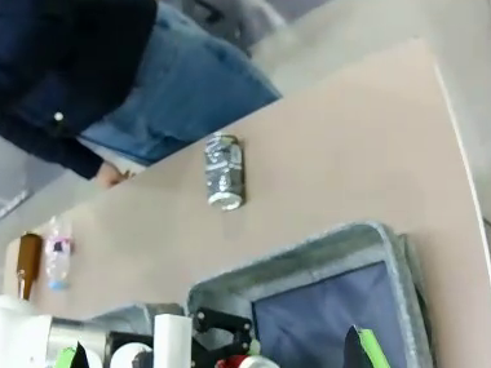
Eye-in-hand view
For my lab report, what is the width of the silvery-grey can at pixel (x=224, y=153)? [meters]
0.059 m
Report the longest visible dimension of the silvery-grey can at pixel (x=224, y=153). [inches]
4.7 in, roughly.
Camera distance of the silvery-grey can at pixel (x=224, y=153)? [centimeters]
It's 73.1 cm away.
